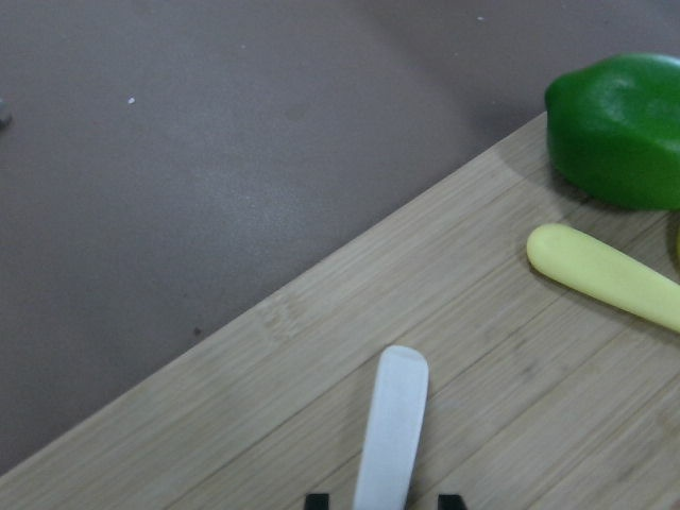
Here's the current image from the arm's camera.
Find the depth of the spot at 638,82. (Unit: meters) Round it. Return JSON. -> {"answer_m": 0.16}
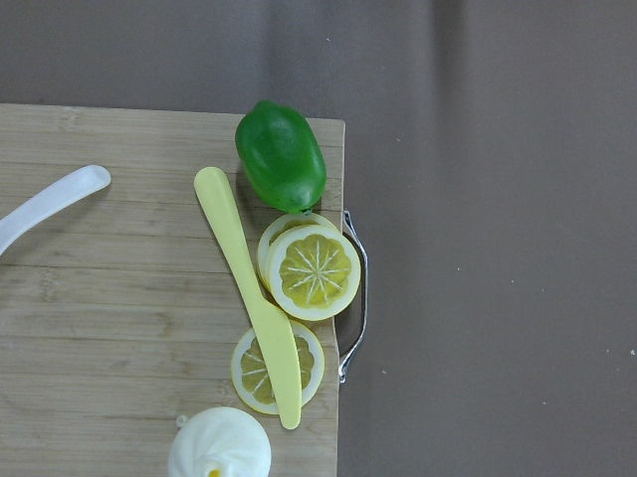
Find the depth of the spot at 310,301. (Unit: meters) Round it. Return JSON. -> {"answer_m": 0.28}
